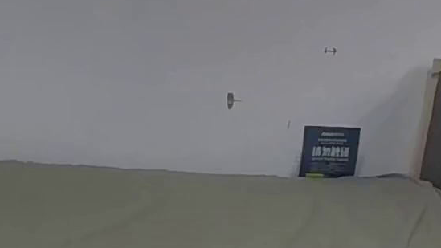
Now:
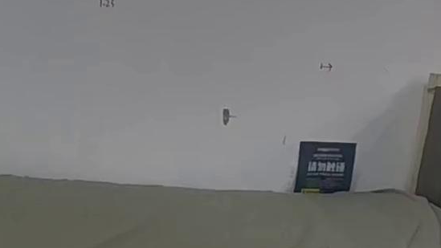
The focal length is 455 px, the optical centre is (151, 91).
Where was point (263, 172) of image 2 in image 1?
[268, 157]
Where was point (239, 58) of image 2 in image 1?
[244, 43]
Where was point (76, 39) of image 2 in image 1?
[80, 24]
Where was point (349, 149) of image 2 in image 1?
[354, 134]
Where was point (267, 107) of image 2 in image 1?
[271, 91]
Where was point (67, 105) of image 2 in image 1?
[71, 90]
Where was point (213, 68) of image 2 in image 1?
[217, 53]
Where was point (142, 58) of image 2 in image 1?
[147, 42]
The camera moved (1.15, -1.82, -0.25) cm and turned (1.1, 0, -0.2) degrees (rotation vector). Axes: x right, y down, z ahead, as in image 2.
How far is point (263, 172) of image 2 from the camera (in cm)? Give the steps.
Match in image 1: (268, 157)
Lens distortion: small
Without the rotation = (268, 157) rotated by (-1.1, 0, 0.2) degrees = (268, 166)
Parallax in y = 166 − 172 = -6 px, too small to triangulate
Estimated depth ≈ 126.8 cm
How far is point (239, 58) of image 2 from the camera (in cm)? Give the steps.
Match in image 1: (244, 43)
Lens distortion: small
Without the rotation = (244, 43) rotated by (-1.1, 0, 0.2) degrees = (244, 52)
Parallax in y = 52 − 58 = -6 px, too small to triangulate
Estimated depth ≈ 121.4 cm
